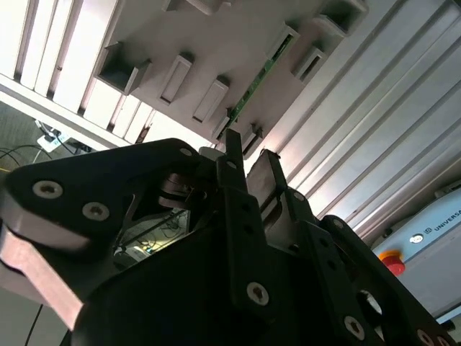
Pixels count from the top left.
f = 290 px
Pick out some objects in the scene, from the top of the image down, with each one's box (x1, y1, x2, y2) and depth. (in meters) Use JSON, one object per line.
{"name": "green circuit board", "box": [218, 35, 294, 139], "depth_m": 0.327}
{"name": "white power strip", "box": [37, 133, 70, 153], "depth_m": 1.287}

